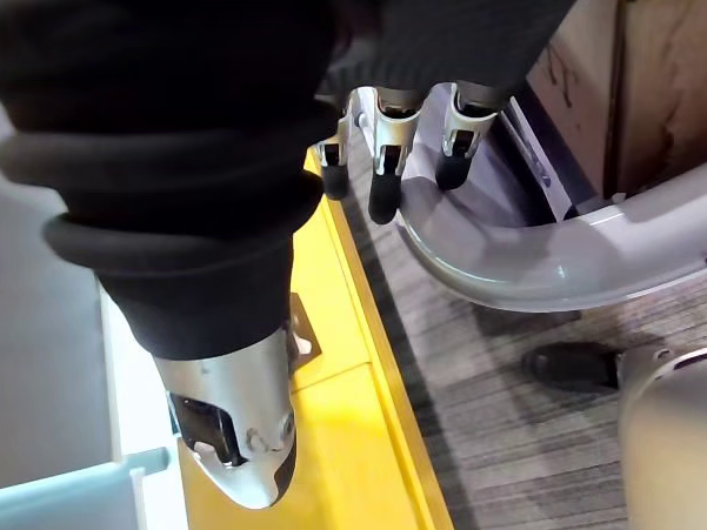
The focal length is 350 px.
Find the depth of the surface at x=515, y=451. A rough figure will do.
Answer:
54 centimetres
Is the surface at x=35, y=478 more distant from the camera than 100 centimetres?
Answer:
nope
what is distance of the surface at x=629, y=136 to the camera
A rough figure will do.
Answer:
12 centimetres
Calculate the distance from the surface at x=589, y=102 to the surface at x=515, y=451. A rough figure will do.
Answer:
56 centimetres
